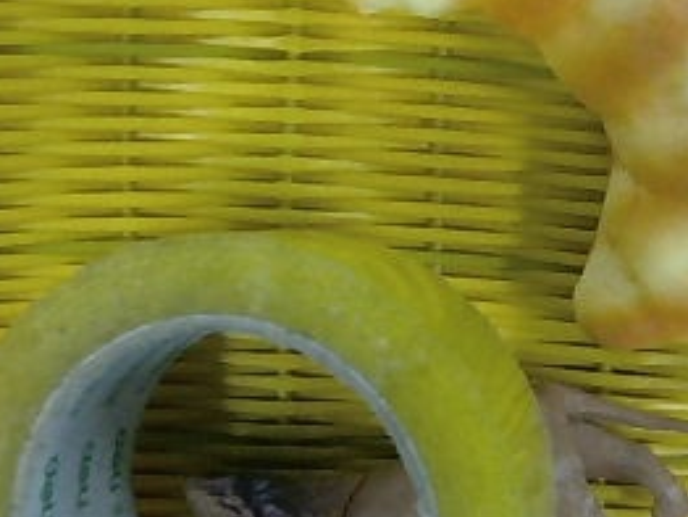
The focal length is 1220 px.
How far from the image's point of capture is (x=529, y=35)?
0.782 feet

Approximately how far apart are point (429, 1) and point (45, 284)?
4.05 inches

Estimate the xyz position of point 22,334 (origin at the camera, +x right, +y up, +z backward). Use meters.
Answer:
(-0.058, -0.014, -0.220)

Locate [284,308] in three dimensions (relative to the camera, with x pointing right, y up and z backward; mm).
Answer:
(-10, -8, -203)

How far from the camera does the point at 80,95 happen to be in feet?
0.842

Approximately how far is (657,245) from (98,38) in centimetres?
12.3

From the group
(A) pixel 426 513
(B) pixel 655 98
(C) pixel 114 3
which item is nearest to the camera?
(A) pixel 426 513

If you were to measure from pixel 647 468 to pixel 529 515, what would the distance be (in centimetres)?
7.1

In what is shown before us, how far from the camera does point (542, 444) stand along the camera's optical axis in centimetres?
23.1

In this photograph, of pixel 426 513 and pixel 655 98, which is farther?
pixel 655 98

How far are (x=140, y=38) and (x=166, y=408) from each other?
82 mm

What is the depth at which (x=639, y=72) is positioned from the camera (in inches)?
9.01

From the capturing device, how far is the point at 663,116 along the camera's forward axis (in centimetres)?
23.2

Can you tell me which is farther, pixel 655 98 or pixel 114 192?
pixel 114 192

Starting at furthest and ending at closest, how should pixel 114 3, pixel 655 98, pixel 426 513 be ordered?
pixel 114 3
pixel 655 98
pixel 426 513

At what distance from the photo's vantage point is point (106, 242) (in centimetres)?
26.4

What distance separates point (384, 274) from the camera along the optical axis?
209 mm

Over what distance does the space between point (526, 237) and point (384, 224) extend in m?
0.032

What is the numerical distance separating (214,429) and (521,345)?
7.1cm

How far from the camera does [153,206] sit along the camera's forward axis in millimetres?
262

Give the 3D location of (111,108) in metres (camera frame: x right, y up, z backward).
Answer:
(-0.050, 0.032, -0.259)

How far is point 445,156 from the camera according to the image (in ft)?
0.864

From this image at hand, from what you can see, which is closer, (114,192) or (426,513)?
(426,513)
